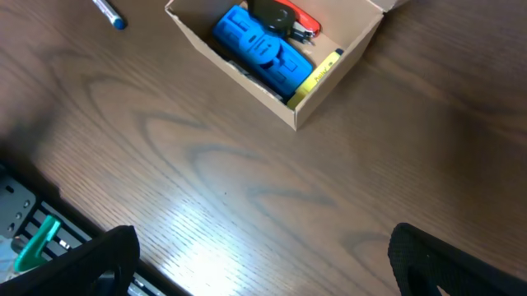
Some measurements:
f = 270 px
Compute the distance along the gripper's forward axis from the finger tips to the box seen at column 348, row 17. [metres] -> about 0.272 m
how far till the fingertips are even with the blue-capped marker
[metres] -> about 0.368 m
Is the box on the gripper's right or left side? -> right
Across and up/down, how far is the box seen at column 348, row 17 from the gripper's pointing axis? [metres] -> right 0.100 m and up 0.080 m
